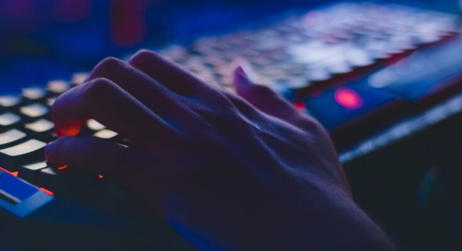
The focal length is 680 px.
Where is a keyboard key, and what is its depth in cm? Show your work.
Pixel: (41, 129)
Edges: (24, 126), (52, 132)
Size in pixels = √((52 - 24)² + (132 - 126)²) = 29 px
Real size ≈ 1.4 cm
Depth = focal length × real size / size in pixels = 680 × 1.4 / 29 = 32.8 cm
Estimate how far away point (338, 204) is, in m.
0.323
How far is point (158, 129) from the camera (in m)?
0.320
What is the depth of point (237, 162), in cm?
32.2
